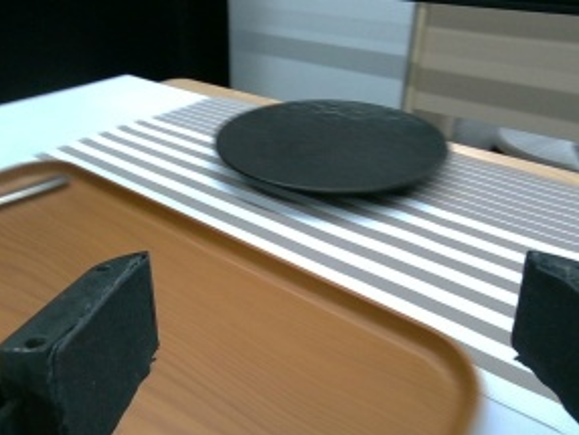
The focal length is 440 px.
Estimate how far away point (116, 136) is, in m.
0.45
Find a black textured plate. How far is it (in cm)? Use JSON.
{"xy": [320, 146], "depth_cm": 41.2}
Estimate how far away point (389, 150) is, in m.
0.40
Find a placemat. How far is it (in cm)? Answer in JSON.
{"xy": [424, 247], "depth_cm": 29.5}
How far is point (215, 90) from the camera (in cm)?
65.6
